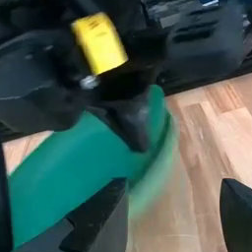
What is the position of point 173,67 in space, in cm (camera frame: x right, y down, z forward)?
(2.5, -3.1, 17.0)

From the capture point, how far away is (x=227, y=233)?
91mm

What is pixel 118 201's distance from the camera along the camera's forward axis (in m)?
0.085

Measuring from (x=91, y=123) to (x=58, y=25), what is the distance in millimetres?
246

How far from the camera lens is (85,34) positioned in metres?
0.147

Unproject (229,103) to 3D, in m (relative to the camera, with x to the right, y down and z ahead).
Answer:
(0.151, -0.032, 0.460)

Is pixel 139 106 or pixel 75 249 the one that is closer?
pixel 75 249

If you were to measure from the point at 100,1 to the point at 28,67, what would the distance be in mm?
55

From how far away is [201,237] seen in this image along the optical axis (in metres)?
0.307

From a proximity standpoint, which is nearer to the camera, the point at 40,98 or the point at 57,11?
the point at 40,98

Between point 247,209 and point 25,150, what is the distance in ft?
1.601

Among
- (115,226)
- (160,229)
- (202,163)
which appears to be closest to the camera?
(115,226)

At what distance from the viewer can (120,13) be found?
0.182m

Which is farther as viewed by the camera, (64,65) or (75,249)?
(64,65)

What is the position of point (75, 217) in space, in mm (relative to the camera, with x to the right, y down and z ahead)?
(-12, 22, 74)

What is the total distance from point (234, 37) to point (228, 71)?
0.67 inches

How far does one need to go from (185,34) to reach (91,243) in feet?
0.427

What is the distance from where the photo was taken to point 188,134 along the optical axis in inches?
17.11

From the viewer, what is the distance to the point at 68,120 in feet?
0.522

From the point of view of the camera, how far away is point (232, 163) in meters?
0.371

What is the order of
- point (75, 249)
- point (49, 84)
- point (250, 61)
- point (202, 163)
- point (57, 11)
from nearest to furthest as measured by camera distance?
point (75, 249)
point (49, 84)
point (57, 11)
point (202, 163)
point (250, 61)

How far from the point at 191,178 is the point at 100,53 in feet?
0.852

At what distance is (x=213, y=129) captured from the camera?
0.429 meters
